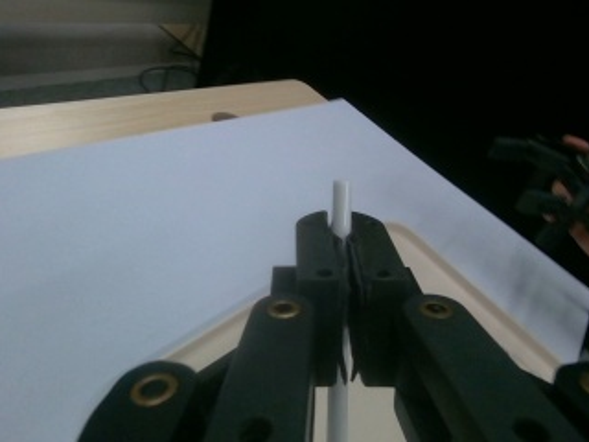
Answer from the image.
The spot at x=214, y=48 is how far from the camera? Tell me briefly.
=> Looks like 1474 mm.
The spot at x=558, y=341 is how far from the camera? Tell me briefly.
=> Looks like 457 mm.
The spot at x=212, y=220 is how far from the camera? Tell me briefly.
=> Looks like 391 mm.
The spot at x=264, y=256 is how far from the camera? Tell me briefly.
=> Looks like 383 mm.
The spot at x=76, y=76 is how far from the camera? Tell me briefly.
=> Looks like 1656 mm.
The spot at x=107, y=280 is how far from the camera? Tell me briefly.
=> Looks like 306 mm.
